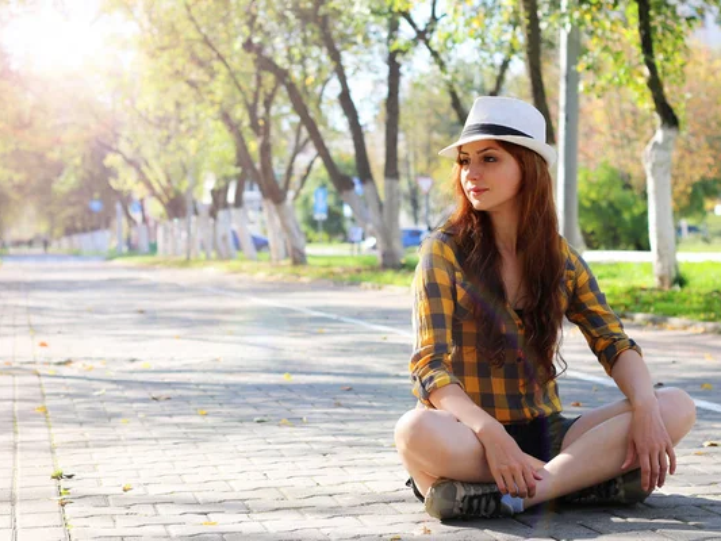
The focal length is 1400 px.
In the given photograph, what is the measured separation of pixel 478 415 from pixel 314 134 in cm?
2927

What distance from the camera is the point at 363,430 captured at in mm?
8031

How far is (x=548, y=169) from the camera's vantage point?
5.12 m

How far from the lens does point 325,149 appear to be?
33593mm

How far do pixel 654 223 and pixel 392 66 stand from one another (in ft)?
41.6

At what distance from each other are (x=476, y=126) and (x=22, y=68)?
3631 cm

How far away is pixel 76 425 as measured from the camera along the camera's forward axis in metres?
8.42

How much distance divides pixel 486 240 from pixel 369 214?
1153 inches

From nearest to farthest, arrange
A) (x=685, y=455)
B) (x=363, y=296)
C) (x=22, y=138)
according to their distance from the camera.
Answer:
(x=685, y=455)
(x=363, y=296)
(x=22, y=138)

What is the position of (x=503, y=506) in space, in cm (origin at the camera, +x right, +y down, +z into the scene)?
(52, 86, 509)

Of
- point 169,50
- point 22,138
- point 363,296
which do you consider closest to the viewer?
point 363,296

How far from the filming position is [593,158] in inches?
2073

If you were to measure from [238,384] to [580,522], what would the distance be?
586 centimetres

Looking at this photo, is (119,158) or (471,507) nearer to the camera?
(471,507)

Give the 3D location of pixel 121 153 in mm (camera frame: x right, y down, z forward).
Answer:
(-9813, -4796, 57402)

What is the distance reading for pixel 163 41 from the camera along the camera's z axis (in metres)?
37.9

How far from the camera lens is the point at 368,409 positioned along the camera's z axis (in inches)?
358

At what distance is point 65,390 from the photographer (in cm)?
1048

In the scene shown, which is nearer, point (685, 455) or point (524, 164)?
point (524, 164)

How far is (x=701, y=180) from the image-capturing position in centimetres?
5401

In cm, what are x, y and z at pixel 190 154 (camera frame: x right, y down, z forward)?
(-640, -434, 5256)

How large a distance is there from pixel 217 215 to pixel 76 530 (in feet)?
174

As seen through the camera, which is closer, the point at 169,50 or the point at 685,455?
the point at 685,455
